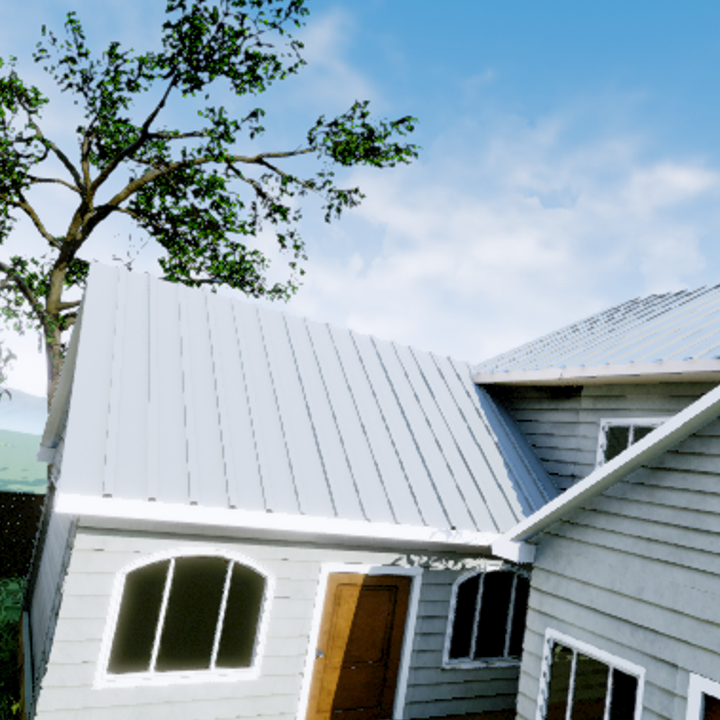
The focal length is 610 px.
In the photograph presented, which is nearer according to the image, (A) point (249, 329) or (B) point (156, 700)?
(B) point (156, 700)

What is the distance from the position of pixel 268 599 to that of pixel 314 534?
1016mm

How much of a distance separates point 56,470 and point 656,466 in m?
10.0

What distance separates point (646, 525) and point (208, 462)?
5.24 meters

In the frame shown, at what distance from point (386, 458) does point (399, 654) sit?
9.62 ft

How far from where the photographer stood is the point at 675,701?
5555mm

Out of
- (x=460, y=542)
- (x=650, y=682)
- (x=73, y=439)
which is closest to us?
(x=650, y=682)

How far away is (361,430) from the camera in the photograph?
9858 mm

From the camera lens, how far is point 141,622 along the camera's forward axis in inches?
289

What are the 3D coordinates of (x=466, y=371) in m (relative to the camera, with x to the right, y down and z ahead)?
(2.37, 0.30, 13.34)

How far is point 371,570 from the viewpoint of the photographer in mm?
8770

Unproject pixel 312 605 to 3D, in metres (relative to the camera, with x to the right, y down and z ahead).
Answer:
(-0.64, 3.42, 8.33)

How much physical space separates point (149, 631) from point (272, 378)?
13.1 ft

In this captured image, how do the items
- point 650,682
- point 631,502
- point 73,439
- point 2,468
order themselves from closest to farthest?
1. point 650,682
2. point 631,502
3. point 73,439
4. point 2,468

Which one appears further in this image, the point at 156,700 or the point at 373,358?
the point at 373,358

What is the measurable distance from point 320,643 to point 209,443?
3.19 meters

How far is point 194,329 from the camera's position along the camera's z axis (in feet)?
32.6

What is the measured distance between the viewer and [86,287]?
33.7ft

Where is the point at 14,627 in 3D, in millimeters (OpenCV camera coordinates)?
(-6247, 4902, 11200)

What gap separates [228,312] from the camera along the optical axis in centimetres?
1079

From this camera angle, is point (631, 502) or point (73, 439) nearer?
point (631, 502)

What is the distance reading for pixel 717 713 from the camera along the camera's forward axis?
5.25 meters

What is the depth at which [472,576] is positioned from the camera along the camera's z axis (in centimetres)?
973
